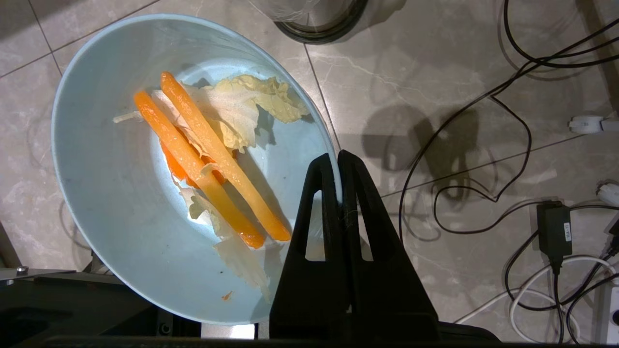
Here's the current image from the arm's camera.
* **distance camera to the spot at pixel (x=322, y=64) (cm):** 70.2
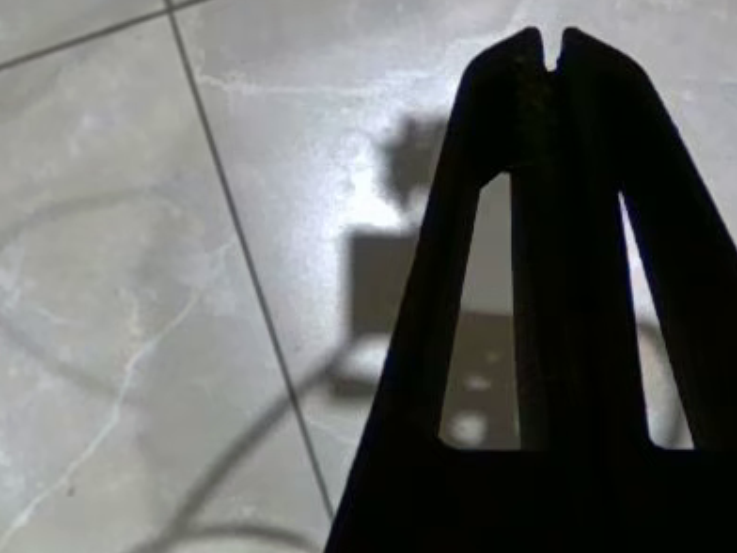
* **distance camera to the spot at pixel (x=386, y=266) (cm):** 64.1
